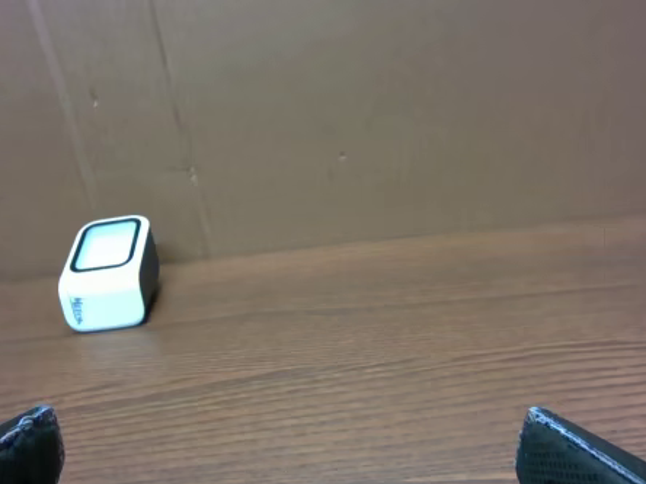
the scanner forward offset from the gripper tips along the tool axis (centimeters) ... 37.7
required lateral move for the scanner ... left
